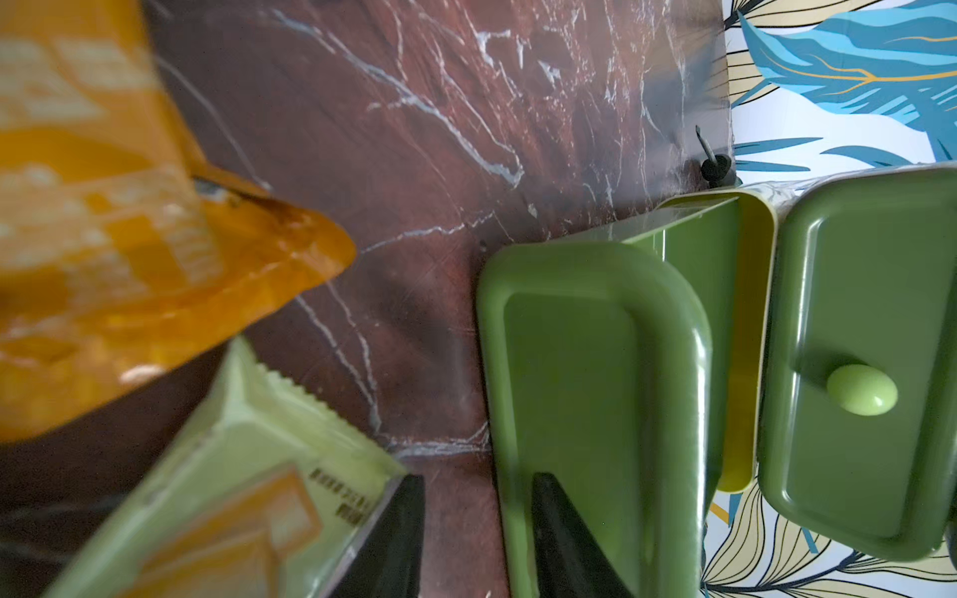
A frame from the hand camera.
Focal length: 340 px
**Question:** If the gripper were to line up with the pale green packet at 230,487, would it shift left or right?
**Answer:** Left for the pale green packet at 230,487.

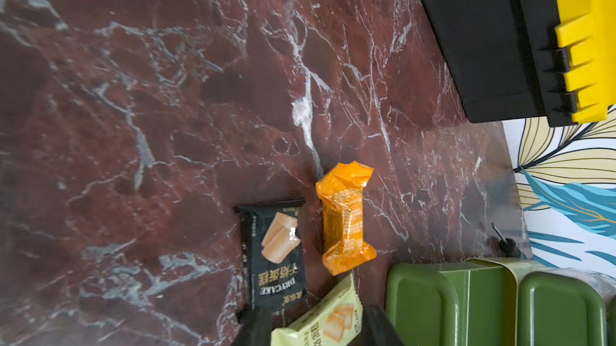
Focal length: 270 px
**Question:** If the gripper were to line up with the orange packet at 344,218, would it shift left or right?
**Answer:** Right for the orange packet at 344,218.

